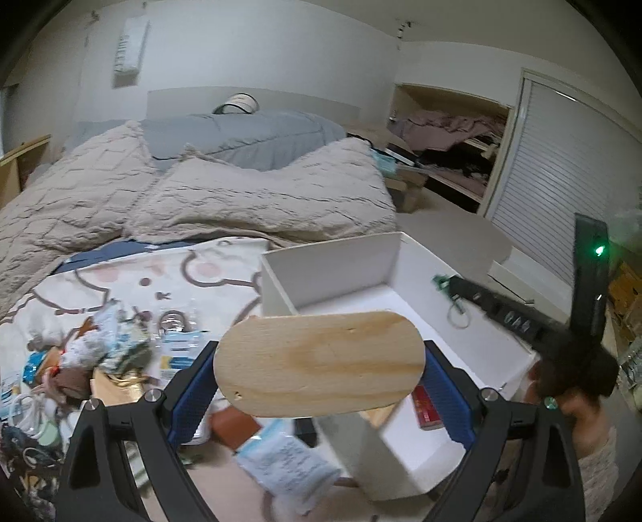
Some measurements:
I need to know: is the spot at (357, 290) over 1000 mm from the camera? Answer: no
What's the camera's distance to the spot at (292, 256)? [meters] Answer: approx. 0.331 m
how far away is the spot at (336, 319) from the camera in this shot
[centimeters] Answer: approx. 9.9 cm
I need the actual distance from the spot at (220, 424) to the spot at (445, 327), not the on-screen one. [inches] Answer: approx. 14.2 in
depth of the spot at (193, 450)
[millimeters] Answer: approx. 192 mm
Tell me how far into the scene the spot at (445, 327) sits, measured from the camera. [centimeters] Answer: approx. 37.0 cm
